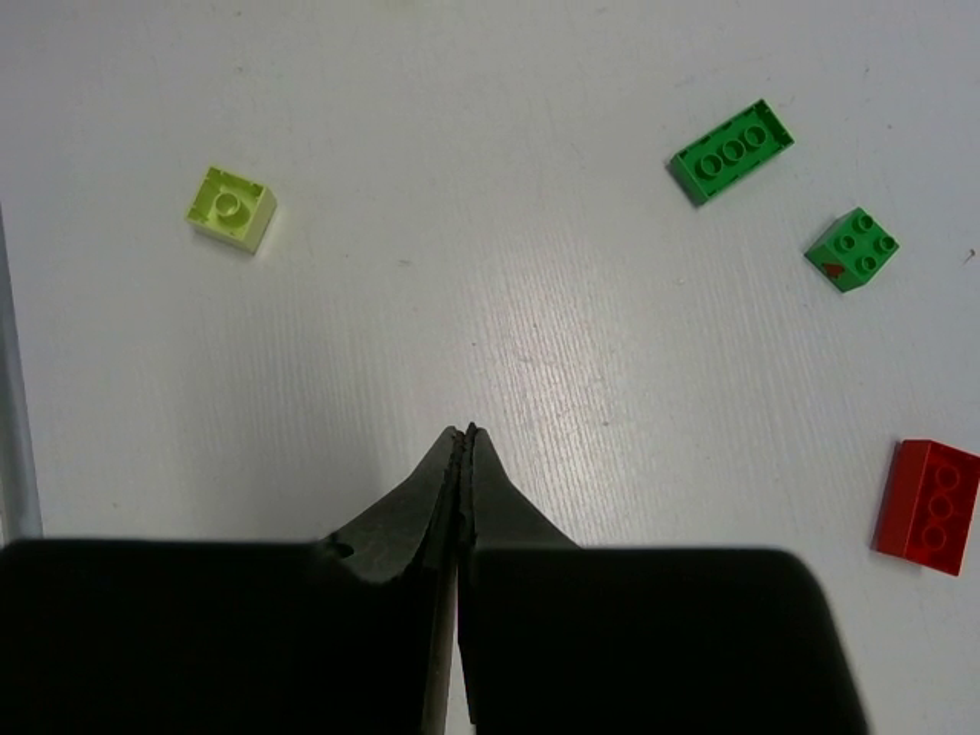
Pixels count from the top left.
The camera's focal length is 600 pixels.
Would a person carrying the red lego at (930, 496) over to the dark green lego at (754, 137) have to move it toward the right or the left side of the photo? Left.
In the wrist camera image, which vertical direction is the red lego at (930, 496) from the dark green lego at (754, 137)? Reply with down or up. Down.
